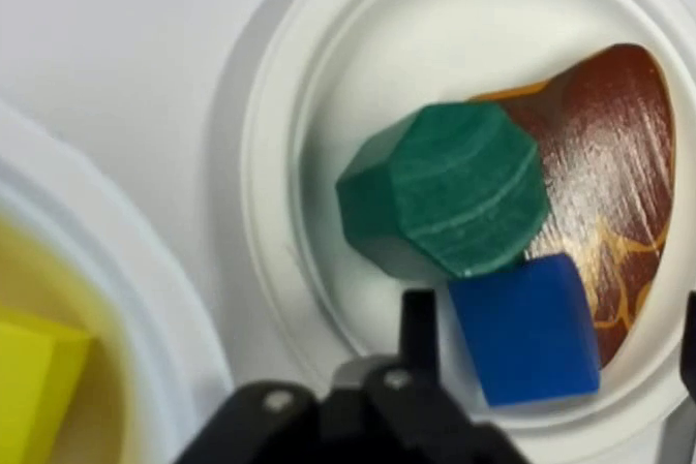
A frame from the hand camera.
Does the dark green faceted block near (467, 190) measure less than 90 millimetres from side to side? Yes or no?
Yes.

How far away does the white bowl sit from the point where this was shot? Tell me briefly.
Around 125 millimetres.

For the white plate and the dark green faceted block near (467, 190), whose distance to the camera is larger? Tell me briefly.
The white plate, it's more distant.

depth of the blue block near (528, 330)
Tell me briefly.
That's 193 millimetres.

